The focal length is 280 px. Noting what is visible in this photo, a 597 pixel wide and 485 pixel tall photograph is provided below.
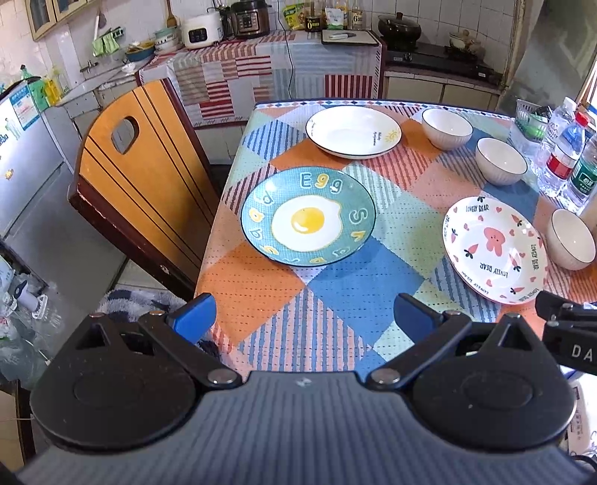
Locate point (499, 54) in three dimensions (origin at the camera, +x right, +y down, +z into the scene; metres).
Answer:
(1.199, -1.072, 1.112)

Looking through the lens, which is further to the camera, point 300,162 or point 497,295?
point 300,162

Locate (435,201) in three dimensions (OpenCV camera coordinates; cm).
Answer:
(24.2, -5.2, 46.2)

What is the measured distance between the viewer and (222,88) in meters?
1.378

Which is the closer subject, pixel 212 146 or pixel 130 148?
pixel 130 148

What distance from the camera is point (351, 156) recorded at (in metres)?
0.514

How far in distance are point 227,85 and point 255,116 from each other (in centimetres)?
88.9

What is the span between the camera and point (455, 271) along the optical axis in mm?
338

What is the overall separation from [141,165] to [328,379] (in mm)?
549

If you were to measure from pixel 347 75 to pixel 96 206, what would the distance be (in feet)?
4.500

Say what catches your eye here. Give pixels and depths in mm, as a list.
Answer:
- plain white plate (353, 131): 603 mm
- patchwork tablecloth (269, 294): 376 mm
- pink rabbit plate (494, 249): 378 mm
- teal egg plate (308, 216): 448 mm
- wooden chair (137, 186): 452 mm

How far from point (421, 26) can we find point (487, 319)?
1.855 metres

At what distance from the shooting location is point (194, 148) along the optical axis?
663 mm

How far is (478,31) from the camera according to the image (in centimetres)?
124.0

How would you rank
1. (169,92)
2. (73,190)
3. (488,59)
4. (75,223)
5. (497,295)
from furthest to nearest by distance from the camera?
1. (488,59)
2. (75,223)
3. (169,92)
4. (497,295)
5. (73,190)

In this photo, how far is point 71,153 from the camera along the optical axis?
166.5cm

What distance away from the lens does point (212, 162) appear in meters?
1.799

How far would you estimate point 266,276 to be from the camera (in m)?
0.394
